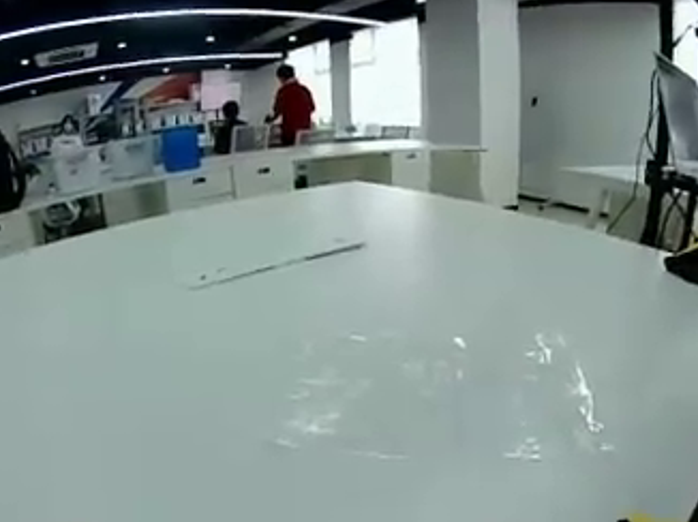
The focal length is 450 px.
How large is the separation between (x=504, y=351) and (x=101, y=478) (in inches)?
13.95

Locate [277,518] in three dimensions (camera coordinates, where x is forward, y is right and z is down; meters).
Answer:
(0.224, -0.042, 0.144)

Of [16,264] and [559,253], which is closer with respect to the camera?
[559,253]

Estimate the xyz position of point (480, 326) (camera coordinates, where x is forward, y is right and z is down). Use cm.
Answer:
(44.9, 13.5, 6.5)

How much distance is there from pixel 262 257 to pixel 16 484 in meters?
0.509

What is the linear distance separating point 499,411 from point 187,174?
7.883 ft

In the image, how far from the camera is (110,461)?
0.870ft

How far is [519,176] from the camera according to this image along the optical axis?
5.077 m

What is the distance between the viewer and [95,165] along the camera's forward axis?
6.910 feet

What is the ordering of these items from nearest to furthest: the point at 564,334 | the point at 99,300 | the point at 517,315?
1. the point at 564,334
2. the point at 517,315
3. the point at 99,300

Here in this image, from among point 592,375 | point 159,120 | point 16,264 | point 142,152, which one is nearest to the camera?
point 592,375

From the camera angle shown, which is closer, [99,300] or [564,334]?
[564,334]

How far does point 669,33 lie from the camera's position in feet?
2.489

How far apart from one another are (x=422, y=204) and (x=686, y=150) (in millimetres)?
646

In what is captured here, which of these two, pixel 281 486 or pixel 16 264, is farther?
pixel 16 264

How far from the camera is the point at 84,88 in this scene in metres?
5.482

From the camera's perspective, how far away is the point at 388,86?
5995 mm

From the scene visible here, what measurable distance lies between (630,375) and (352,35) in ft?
23.076

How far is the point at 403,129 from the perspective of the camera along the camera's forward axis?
5.603 meters

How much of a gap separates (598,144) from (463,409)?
4.925 metres

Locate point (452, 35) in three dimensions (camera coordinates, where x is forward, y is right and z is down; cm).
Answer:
(429.4, 106.9, -242.0)

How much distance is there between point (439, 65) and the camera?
4.527 meters

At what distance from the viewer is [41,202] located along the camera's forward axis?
1911 mm
